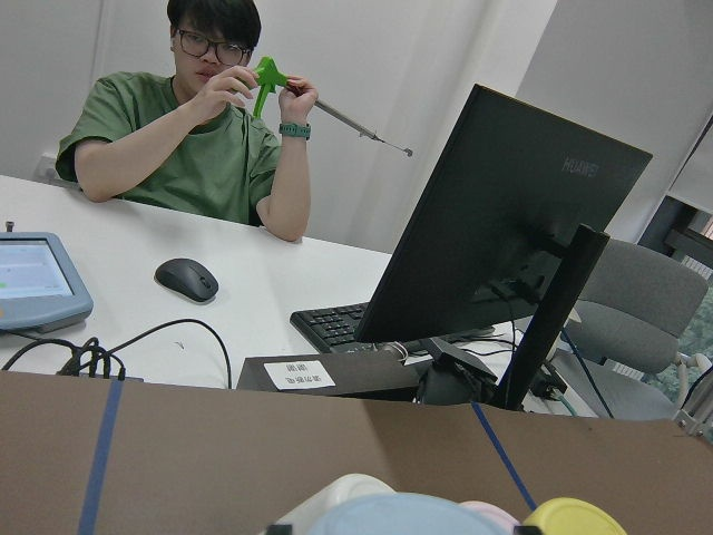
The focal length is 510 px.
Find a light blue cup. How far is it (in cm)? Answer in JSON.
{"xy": [397, 513], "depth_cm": 15.5}
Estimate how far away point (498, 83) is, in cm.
190.8
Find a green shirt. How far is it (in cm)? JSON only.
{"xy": [218, 172], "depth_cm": 117.0}
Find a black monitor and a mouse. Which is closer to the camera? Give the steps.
Black monitor: pixel (526, 178), depth: about 61.6 cm
Mouse: pixel (184, 275), depth: about 83.0 cm
Comparison: 61.6 < 83.0
Closer to the camera: black monitor
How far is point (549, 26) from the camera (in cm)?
172.0
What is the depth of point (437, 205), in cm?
54.6
